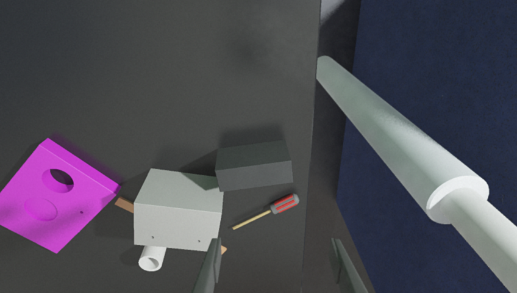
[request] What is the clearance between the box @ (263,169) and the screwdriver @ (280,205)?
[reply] roughly 2.2 inches
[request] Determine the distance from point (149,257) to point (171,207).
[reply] roughly 5.3 inches
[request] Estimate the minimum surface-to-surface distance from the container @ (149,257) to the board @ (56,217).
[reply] roughly 3.4 inches
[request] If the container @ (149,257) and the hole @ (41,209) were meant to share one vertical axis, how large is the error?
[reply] roughly 6.4 inches
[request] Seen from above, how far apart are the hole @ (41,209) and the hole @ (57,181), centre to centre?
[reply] roughly 2.3 inches
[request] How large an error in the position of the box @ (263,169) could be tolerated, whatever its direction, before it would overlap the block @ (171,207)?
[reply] roughly 0.6 inches
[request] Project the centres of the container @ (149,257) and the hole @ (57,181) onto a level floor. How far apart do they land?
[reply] roughly 6.6 inches
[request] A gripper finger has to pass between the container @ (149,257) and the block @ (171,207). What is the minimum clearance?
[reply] roughly 2.2 inches
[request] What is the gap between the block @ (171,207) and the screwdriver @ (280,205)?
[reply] roughly 1.1 inches
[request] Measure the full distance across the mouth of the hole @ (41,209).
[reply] roughly 1.7 inches
